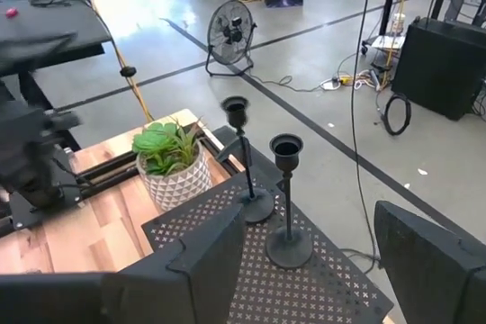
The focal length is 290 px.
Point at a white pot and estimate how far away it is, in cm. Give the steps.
Location: (172, 189)
Edges: (144, 184), (208, 168)
Span in pixels = sqrt((208 - 144)**2 + (184 - 168)**2) = 66 px
Physical span ~ 12.7 cm
Distance = focal length * physical span / span in pixels = 290 * 12.7 / 66 = 55.8 cm
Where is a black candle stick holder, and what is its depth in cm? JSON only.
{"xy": [288, 244], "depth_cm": 42.0}
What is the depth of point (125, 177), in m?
0.699
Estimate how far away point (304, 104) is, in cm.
244.2
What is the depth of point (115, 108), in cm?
234.4
